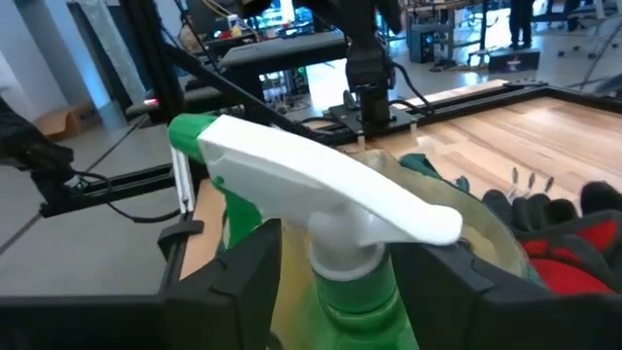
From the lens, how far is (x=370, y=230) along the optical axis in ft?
0.30

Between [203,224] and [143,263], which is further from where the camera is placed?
[143,263]

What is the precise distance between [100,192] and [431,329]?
2.108ft

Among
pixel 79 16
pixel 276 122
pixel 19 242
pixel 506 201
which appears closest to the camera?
pixel 506 201

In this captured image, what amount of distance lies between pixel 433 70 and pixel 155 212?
13.662 ft

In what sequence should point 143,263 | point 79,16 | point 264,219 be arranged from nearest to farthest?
1. point 264,219
2. point 143,263
3. point 79,16

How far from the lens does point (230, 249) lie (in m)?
0.08

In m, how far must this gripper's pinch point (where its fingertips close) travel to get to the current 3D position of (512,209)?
0.27

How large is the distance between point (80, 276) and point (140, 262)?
1.073 ft

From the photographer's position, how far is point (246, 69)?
99.4cm

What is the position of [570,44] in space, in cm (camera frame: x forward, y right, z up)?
(437.2, 367.7, 185.5)

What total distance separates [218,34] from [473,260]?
154.26 inches

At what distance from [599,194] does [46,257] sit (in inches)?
98.33

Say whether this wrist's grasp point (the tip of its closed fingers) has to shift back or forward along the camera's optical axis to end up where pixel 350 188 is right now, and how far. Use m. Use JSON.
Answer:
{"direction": "back", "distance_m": 0.025}

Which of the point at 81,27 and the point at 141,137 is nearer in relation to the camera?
the point at 141,137

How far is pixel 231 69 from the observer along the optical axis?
993mm

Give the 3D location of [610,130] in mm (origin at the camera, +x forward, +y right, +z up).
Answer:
(485, 469, 71)

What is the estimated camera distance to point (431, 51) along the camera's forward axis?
191.57 inches

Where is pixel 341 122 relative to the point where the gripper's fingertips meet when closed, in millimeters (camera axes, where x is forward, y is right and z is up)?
(554, 59, 134)

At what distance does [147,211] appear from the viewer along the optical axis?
2.18m

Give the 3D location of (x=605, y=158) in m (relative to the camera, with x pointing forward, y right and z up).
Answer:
(0.422, 0.402, 0.024)

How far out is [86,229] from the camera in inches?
82.85

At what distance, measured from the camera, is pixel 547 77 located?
3.42 m

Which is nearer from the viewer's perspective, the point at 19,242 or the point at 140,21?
the point at 140,21

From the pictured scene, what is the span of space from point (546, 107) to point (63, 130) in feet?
17.84

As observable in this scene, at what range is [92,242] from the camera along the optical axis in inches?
76.97

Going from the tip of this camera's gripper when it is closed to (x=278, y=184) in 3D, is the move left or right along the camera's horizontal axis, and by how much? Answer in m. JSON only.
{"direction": "left", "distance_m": 0.019}
